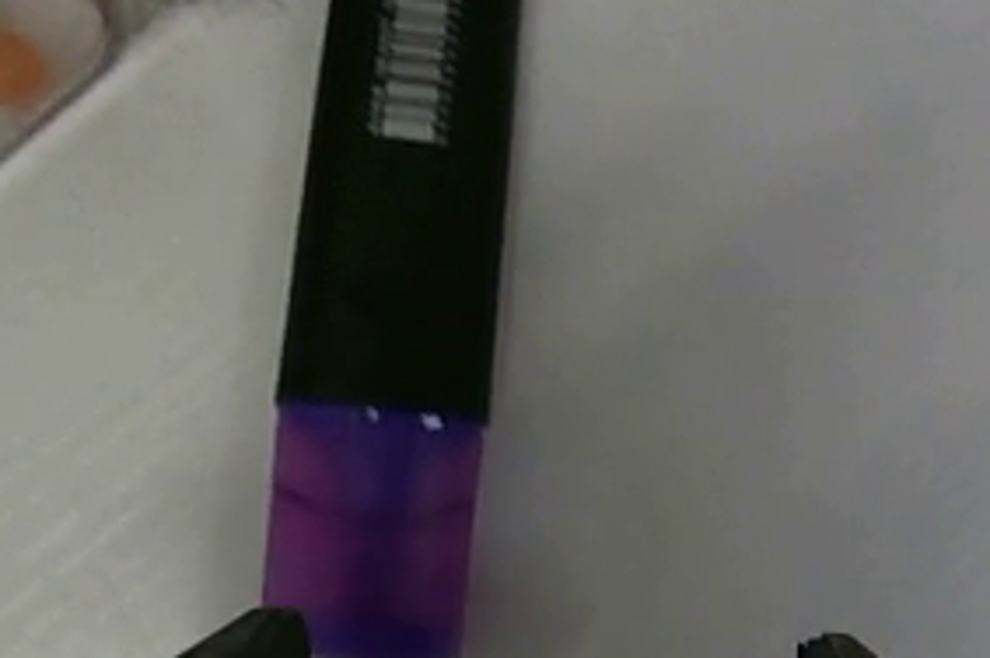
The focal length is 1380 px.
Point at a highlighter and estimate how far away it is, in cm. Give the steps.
Pixel: (400, 239)
Endpoints: (294, 248), (499, 272)
Size in pixels = sqrt((499 - 294)**2 + (272 - 248)**2) = 206 px
Physical size ~ 2.6 cm
Distance from the camera = focal length * physical size / size in pixels = 1380 * 2.6 / 206 = 17.4 cm
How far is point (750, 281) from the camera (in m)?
0.191
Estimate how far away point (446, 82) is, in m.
0.175
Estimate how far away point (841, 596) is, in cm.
19.2
